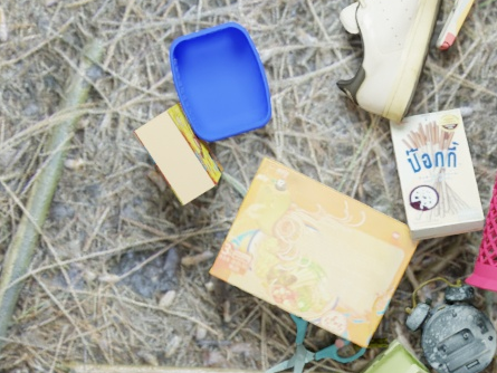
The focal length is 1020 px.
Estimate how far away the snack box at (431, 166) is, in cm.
113.1
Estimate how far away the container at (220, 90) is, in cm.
111.6
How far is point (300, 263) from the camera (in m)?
1.118
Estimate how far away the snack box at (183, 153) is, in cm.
109.9
